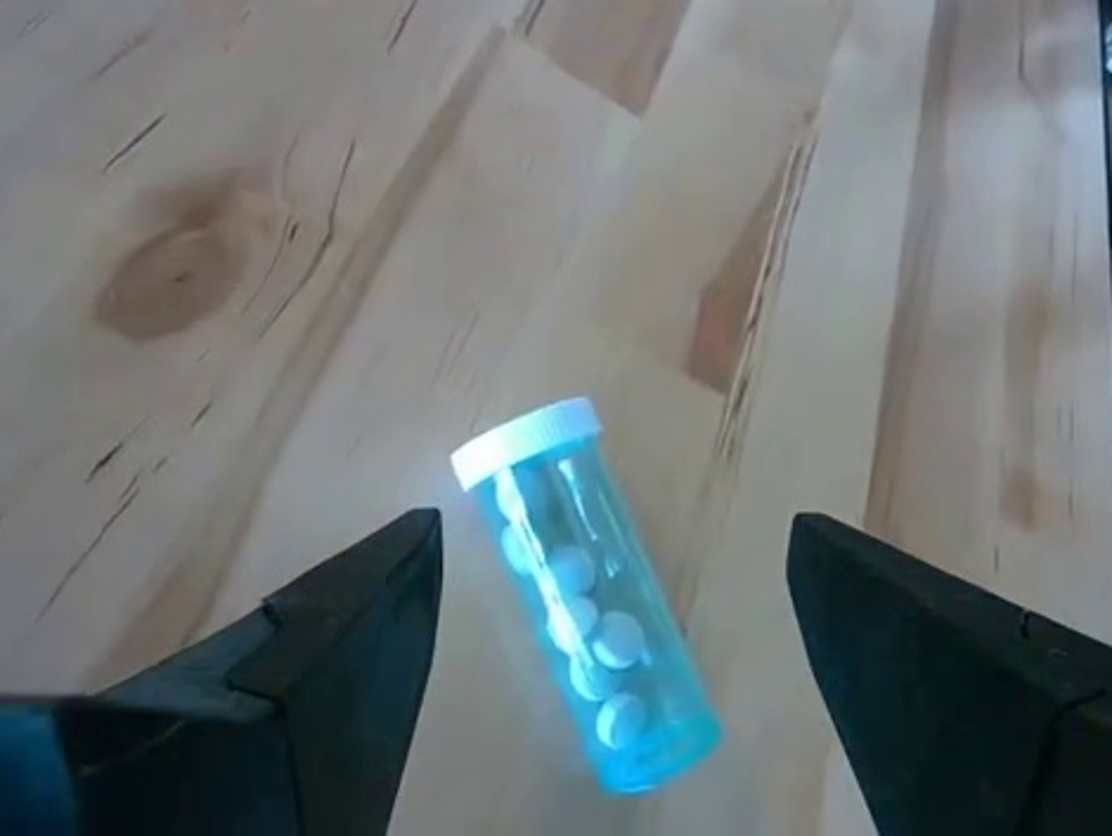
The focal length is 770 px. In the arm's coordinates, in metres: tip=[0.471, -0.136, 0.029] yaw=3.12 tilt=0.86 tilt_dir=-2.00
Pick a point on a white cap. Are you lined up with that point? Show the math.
White cap: pixel (552, 425)
Where the gripper would land if it went straight down: (562, 581)
Offset right in the picture ≈ -0.007 m
Offset up in the picture ≈ 0.025 m
Picture right, in the arm's axes = (cos(yaw), sin(yaw)) = (cos(3.12), sin(3.12)) = (-1.000, 0.022)
Picture up, in the arm's axes = (-sin(yaw), cos(yaw)) = (-0.022, -1.000)
Move = offset right · picture right + offset up · picture up = -0.007 · (-1.000, 0.022) + 0.025 · (-0.022, -1.000) = (0.006, -0.025) m
Target = tip + move = (0.471, -0.136) + (0.006, -0.025) = (0.477, -0.161) m
Distance to move = √(0.006² + (-0.025)²) = 0.026 m
Lined up (within 0.02 m)? 0.026 ≥ 0.02, so no
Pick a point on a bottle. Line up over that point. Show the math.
Bottle: pixel (533, 470)
Where the gripper would land if it went straight down: (562, 581)
Offset right in the picture ≈ -0.007 m
Offset up in the picture ≈ 0.018 m
Picture right, in the arm's axes = (cos(yaw), sin(yaw)) = (cos(3.12), sin(3.12)) = (-1.000, 0.022)
Picture up, in the arm's axes = (-sin(yaw), cos(yaw)) = (-0.022, -1.000)
Move = offset right · picture right + offset up · picture up = -0.007 · (-1.000, 0.022) + 0.018 · (-0.022, -1.000) = (0.007, -0.018) m
Target = tip + move = (0.471, -0.136) + (0.007, -0.018) = (0.478, -0.154) m
Distance to move = √(0.007² + (-0.018)²) = 0.019 m
Lined up before the move (within 0.02 m)? 0.019 < 0.02, so yes
